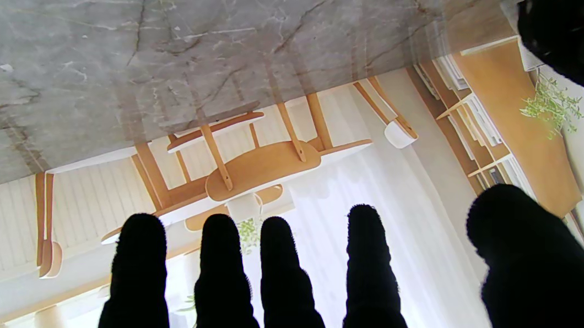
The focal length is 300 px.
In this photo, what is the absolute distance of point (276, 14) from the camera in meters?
0.241

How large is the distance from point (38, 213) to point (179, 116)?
0.242m

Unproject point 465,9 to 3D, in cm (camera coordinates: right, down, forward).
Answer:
(21.7, -19.2, 36.6)

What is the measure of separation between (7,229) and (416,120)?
0.623 metres

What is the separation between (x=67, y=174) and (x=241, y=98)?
10.73 inches

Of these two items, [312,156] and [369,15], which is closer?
[369,15]

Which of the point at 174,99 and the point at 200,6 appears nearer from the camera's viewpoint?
the point at 200,6

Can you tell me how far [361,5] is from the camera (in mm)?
272

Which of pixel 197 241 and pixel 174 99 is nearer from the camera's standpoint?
pixel 174 99

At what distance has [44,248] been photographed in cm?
41.4

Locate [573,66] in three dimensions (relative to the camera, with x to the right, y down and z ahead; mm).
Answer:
(169, -59, 171)

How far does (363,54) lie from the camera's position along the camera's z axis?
1.309 feet

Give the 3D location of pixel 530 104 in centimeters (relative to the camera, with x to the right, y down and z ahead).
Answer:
(46.7, -11.6, 56.3)

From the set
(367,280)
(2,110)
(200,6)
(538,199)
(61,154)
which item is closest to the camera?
(367,280)

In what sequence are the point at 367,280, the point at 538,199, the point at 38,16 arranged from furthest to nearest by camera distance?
the point at 538,199
the point at 38,16
the point at 367,280

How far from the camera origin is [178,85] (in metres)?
0.309

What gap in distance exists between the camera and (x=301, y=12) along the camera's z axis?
252mm

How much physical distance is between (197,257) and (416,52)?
0.454 m

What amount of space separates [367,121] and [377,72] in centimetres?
9.0

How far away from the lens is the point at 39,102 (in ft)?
0.827

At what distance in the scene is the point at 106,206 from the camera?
43.4 centimetres

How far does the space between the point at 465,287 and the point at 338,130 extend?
306 mm

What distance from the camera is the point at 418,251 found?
0.434 meters
